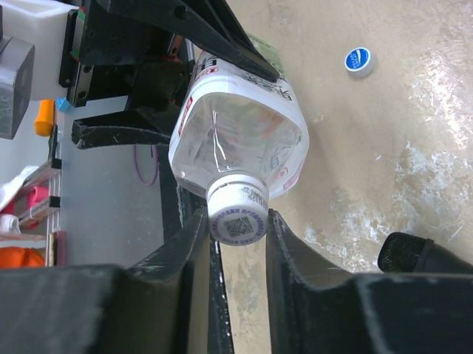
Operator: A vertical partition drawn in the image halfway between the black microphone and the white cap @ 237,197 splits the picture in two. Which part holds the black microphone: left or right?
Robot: right
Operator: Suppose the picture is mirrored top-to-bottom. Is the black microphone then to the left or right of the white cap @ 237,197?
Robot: right
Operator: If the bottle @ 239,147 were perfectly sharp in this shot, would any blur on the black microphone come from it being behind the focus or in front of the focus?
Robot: behind the focus
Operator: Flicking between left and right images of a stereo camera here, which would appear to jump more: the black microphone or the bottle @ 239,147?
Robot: the bottle
